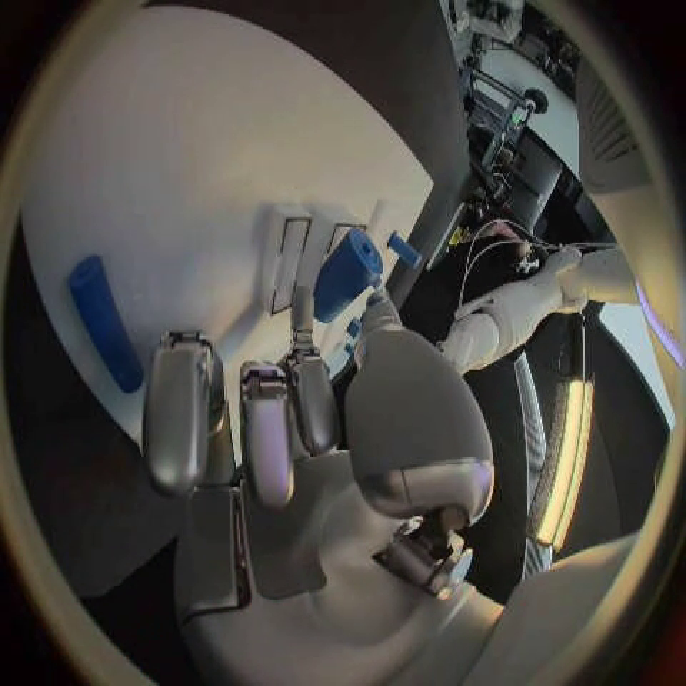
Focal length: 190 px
[request] Which is closer to where the photo was taken from, the spot at 276,339 or the spot at 222,325?
[reply] the spot at 222,325
[request] For the log: distance between the spot at 256,227 and the spot at 356,137?
[reply] approx. 8.3 centimeters
[request] Depth to the spot at 286,225, please.
[reply] approx. 9.3 centimeters
[request] For this image, determine the depth of the spot at 256,227.
[reply] approx. 9.1 centimeters
